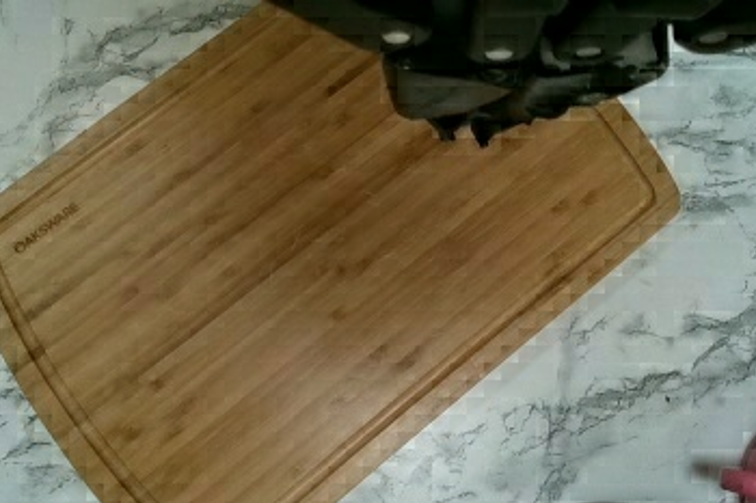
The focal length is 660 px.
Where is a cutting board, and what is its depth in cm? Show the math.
Pixel: (312, 292)
Edge pixels: (179, 63), (441, 411)
Apparent span = √((441 - 179)² + (411 - 63)²) = 436 px
Real span ≈ 29.6 cm
Distance = focal length × real span / apparent span = 660 × 29.6 / 436 = 44.8 cm
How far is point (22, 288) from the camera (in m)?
0.437
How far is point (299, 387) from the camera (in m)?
0.421
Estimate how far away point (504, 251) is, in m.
0.434
